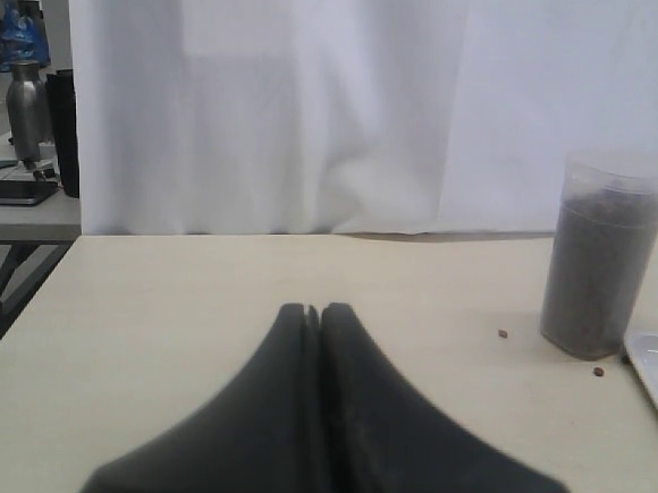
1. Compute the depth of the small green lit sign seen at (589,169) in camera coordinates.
I don't see a small green lit sign.
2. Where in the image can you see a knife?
I don't see any knife in this image.
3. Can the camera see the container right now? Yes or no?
Yes
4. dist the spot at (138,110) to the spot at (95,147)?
distance from the spot at (138,110) to the spot at (95,147) is roughly 77 millimeters
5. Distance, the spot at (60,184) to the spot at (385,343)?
Taking depth into account, the spot at (60,184) and the spot at (385,343) are 693 millimeters apart.
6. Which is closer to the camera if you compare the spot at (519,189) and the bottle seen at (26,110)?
Of the spot at (519,189) and the bottle seen at (26,110), the one in front from the camera's view is the spot at (519,189).
